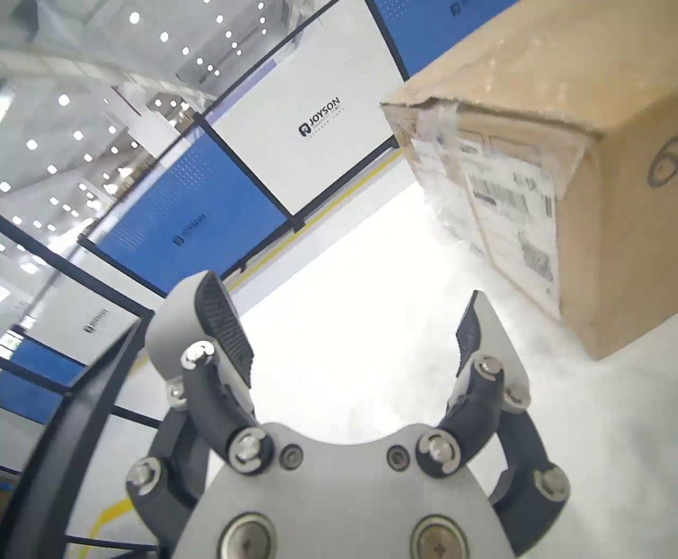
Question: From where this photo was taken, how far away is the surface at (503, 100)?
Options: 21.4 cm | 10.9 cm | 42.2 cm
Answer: 10.9 cm

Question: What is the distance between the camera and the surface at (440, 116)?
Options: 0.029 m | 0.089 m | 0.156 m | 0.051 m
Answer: 0.156 m

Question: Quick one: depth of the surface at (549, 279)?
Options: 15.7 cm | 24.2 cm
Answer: 15.7 cm

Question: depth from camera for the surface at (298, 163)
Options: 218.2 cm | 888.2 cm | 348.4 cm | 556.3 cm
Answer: 218.2 cm

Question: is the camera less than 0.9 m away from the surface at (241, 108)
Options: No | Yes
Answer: No

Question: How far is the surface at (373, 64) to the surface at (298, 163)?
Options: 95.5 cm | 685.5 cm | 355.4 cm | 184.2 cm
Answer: 95.5 cm

